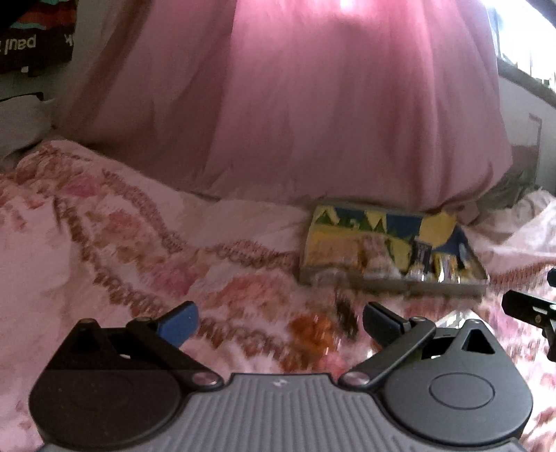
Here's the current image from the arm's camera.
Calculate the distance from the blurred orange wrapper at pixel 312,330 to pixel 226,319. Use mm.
121 millimetres

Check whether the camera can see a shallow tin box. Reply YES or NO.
YES

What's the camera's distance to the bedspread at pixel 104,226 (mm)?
363 millimetres

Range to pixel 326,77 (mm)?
601 millimetres

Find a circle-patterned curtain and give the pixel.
Circle-patterned curtain not found

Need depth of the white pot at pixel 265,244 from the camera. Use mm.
No white pot in this image

